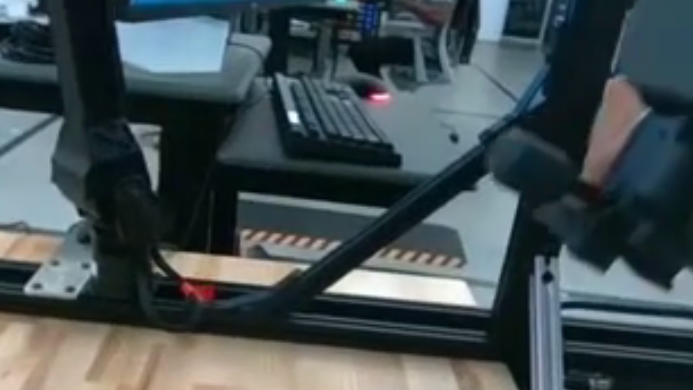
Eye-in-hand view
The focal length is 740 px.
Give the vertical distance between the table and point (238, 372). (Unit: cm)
0.0 cm.

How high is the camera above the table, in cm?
33.7 cm.

